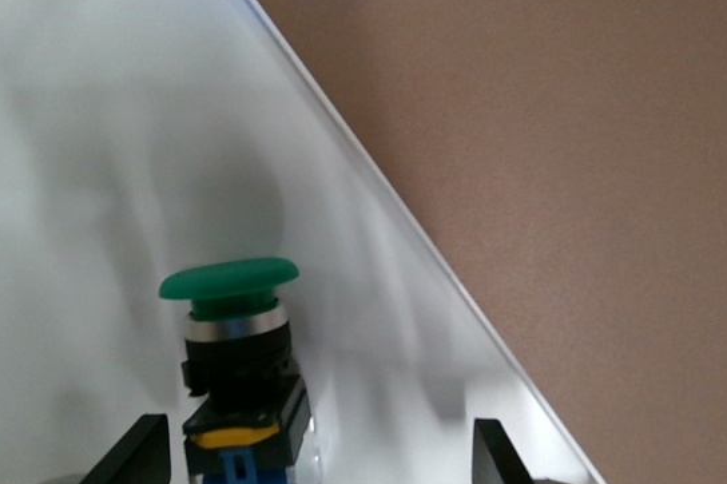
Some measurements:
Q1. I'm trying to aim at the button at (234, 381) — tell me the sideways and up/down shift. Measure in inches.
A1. left by 0.9, up by 1.0

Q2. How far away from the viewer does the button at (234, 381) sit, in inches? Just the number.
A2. 5.4

